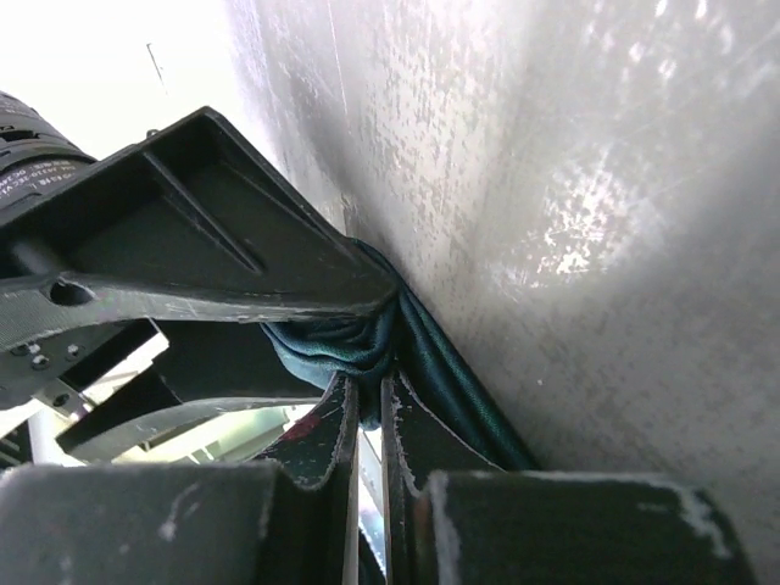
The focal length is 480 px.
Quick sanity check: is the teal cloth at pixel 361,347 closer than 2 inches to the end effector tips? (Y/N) Y
